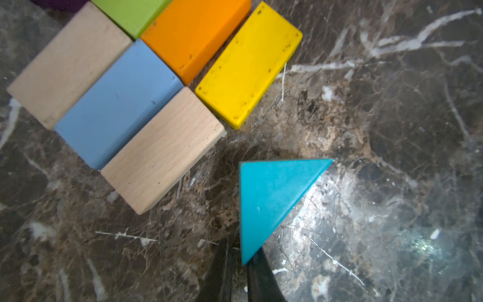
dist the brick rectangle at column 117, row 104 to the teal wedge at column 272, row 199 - 0.086 metres
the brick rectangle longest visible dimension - 0.060 metres
